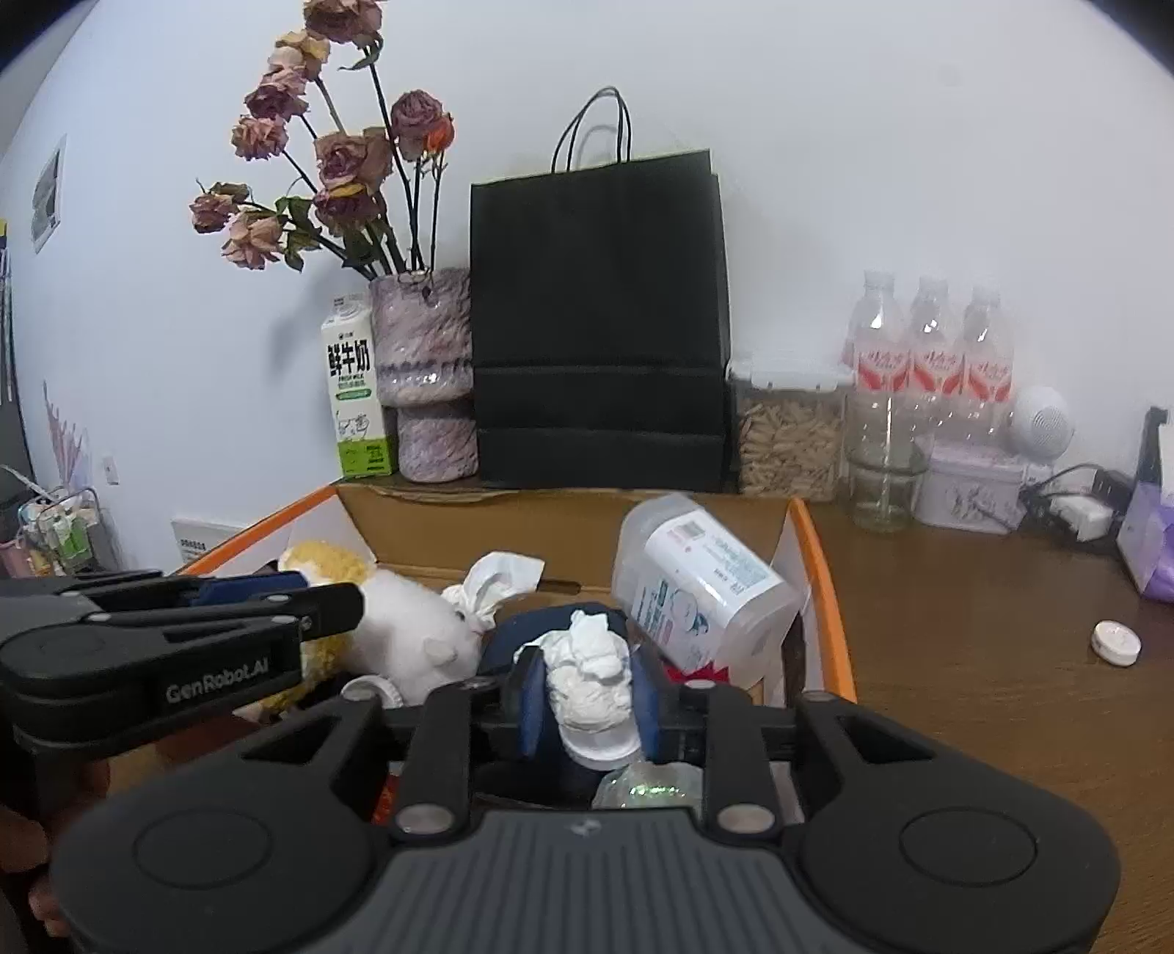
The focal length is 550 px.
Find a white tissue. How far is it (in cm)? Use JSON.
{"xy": [499, 577], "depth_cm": 30.5}
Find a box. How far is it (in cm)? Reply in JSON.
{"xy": [365, 432], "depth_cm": 63.6}
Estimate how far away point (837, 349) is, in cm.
51.9
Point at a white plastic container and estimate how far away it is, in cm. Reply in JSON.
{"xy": [690, 584], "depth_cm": 22.8}
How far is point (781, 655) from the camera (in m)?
0.24
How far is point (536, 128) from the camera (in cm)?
51.4
